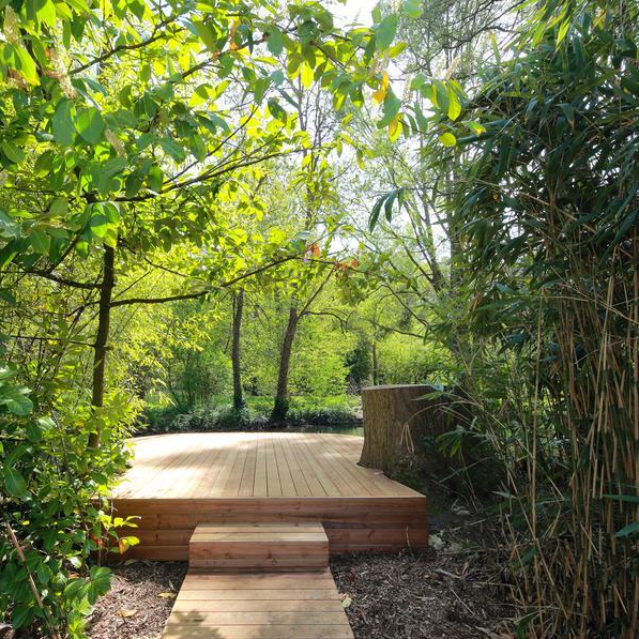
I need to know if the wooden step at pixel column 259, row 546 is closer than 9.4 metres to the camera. Yes.
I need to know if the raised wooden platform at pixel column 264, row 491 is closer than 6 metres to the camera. Yes.
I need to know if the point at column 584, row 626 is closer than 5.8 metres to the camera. Yes.
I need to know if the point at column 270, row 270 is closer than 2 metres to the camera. No.
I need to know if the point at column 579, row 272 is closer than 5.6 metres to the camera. Yes.
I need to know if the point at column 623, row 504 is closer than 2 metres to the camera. No.
